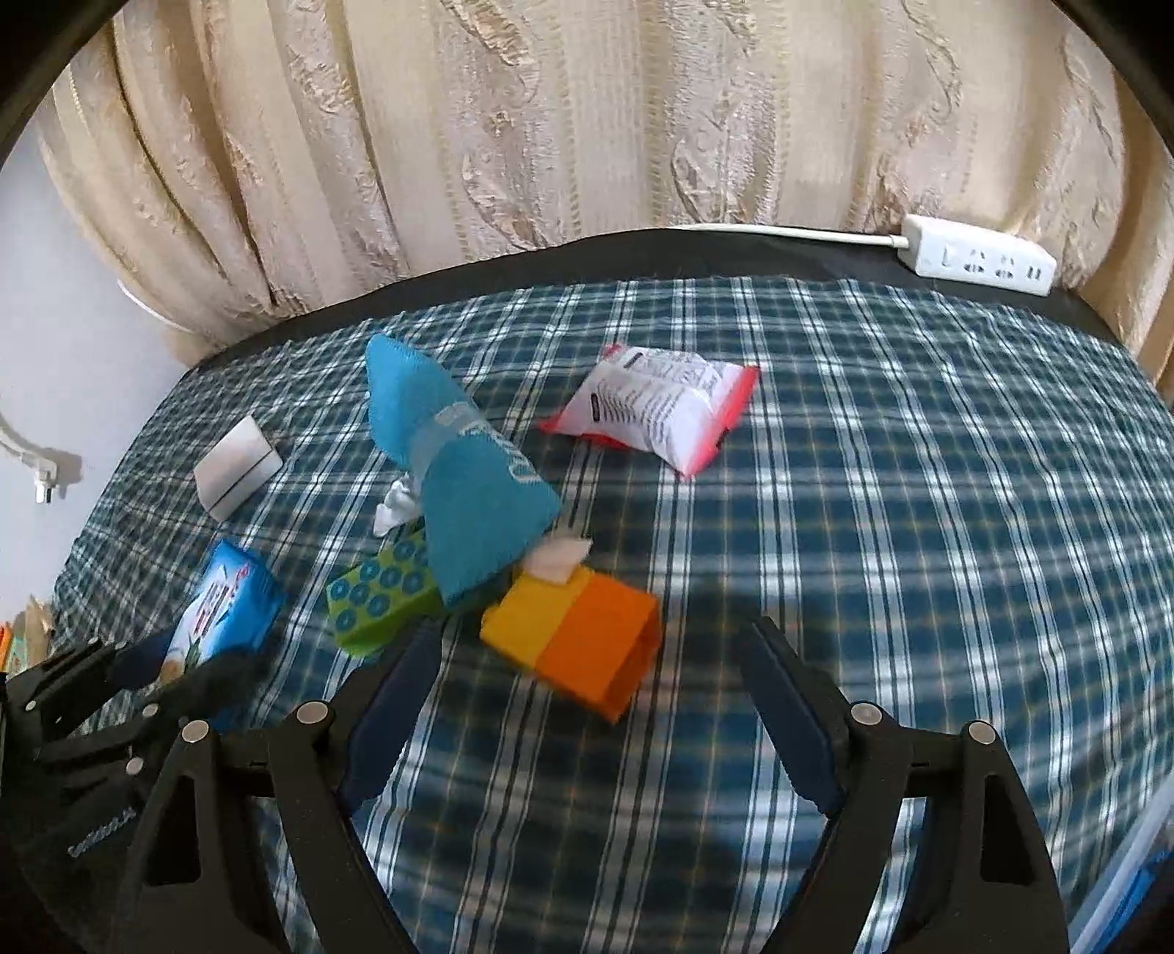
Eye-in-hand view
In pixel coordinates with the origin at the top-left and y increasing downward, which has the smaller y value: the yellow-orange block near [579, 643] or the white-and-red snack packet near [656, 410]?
the white-and-red snack packet
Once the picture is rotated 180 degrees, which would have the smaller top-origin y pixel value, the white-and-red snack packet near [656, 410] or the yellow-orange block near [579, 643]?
the yellow-orange block
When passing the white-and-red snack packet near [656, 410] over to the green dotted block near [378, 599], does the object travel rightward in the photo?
no
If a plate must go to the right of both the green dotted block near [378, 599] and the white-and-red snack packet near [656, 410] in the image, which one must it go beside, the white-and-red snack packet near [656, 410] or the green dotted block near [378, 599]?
the white-and-red snack packet
